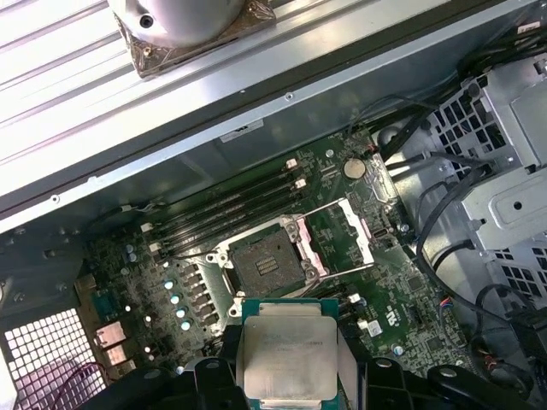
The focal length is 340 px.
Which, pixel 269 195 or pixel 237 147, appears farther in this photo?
pixel 269 195

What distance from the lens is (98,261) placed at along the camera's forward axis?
12.87 inches

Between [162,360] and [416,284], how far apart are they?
0.818 ft

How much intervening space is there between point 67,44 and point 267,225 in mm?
294

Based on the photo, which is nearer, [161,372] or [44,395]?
[161,372]

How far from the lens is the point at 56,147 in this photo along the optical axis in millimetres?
353

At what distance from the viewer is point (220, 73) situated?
35.8 cm

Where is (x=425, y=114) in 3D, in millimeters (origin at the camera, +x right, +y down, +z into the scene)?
(151, -92, 330)

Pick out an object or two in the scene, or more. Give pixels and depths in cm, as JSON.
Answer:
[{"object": "cover", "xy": [342, 235], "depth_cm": 32.3}, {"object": "cpu", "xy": [286, 360], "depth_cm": 15.5}]

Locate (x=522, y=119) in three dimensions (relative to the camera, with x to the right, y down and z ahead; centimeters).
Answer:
(18.4, -6.6, 24.6)

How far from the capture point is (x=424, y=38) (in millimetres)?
182

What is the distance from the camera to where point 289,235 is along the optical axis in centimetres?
32.1

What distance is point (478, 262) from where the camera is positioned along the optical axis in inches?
13.06

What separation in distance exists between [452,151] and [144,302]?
0.327 metres

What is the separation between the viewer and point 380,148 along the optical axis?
34.3cm

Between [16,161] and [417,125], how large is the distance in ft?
1.352

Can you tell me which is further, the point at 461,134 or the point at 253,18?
the point at 253,18

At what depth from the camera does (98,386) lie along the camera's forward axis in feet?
0.901
